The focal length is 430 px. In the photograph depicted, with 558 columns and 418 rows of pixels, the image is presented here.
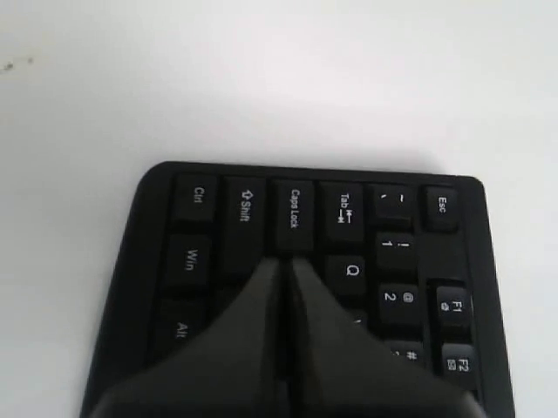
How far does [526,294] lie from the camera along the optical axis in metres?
0.179

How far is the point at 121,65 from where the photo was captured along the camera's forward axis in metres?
0.206

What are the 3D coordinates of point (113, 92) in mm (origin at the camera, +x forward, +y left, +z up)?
(200, 76, 46)

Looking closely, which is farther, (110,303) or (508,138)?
(508,138)

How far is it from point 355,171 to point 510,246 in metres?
0.075

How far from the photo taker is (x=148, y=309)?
0.153 meters

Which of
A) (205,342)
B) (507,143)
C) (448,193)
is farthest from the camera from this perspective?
(507,143)

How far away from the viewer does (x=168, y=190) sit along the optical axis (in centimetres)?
16.9

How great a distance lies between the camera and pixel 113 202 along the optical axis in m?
0.181

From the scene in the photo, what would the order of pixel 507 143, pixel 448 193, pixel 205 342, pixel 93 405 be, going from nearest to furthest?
pixel 205 342 < pixel 93 405 < pixel 448 193 < pixel 507 143

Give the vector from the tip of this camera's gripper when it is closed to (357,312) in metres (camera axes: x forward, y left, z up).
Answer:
(0.031, -0.026, -0.009)

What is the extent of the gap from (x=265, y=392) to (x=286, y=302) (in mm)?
43

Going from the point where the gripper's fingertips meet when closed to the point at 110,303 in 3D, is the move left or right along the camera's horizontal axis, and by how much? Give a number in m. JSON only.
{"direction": "left", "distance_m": 0.062}

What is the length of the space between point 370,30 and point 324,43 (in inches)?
1.03

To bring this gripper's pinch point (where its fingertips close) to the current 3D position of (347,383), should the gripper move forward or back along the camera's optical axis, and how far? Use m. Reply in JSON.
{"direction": "back", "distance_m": 0.063}

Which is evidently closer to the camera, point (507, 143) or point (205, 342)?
point (205, 342)

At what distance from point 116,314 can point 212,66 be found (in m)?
0.121

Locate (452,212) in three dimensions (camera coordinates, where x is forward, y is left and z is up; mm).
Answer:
(167, -67, -8)

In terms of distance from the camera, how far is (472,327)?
153 millimetres

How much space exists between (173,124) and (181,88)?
0.065 feet

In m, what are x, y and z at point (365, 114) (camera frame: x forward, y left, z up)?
(0.205, -0.041, 0.037)

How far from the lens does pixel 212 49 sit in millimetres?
212

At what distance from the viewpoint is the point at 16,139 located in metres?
0.189

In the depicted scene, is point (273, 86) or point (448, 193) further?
point (273, 86)

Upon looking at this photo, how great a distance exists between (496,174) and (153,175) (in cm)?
15.1

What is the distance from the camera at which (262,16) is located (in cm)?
22.1

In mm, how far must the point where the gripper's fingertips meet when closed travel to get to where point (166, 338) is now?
51
